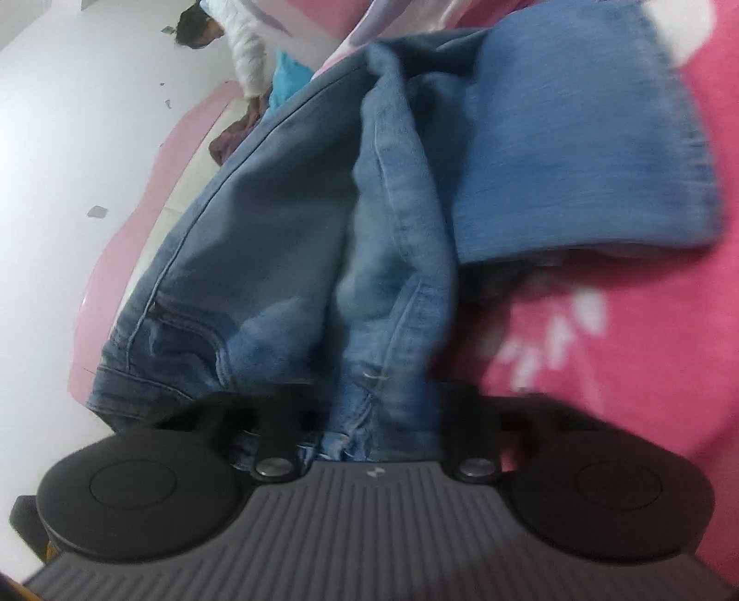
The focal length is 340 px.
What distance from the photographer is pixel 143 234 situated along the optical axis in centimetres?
112.2

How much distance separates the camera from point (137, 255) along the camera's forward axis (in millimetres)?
1091

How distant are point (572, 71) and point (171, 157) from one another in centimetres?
161.3

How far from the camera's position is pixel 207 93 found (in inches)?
56.18

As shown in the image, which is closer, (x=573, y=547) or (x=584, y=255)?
(x=573, y=547)

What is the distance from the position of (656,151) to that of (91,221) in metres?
1.629

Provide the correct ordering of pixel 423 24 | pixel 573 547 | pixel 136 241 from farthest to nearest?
pixel 136 241 → pixel 423 24 → pixel 573 547

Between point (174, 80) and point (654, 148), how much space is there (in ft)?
6.790

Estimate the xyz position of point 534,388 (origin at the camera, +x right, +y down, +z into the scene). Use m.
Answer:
(0.064, 0.040, 0.129)

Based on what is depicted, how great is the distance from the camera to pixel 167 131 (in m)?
1.285

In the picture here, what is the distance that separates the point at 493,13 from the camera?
209 millimetres

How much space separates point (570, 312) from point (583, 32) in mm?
121

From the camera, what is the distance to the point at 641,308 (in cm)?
9.5

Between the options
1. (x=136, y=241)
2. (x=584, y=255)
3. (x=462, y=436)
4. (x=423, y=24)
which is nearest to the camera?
(x=462, y=436)

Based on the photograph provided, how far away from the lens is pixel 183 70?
140.7 cm

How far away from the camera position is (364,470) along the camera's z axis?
2.36 inches

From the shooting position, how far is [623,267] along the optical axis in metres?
0.106

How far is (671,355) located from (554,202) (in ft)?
0.207

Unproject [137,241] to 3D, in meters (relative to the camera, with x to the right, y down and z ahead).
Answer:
(-0.947, -0.196, 1.108)

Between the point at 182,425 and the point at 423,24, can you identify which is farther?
the point at 423,24

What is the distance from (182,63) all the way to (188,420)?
2174 millimetres

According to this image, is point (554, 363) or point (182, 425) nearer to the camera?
point (182, 425)

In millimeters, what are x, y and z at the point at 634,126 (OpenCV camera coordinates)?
(76, -49, 74)
